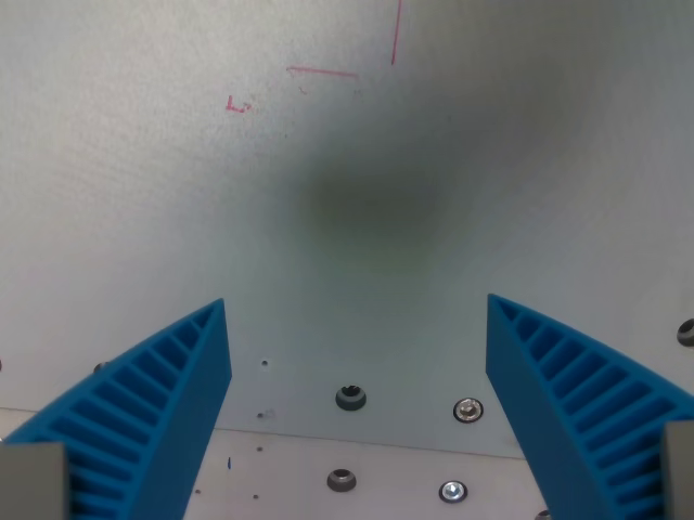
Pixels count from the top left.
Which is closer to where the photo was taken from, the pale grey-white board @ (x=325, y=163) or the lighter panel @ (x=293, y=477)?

The pale grey-white board

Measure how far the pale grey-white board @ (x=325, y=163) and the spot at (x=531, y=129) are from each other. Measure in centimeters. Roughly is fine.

Approx. 10 cm

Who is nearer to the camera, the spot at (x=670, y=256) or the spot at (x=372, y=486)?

The spot at (x=670, y=256)

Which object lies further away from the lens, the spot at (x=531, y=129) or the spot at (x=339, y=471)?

The spot at (x=339, y=471)

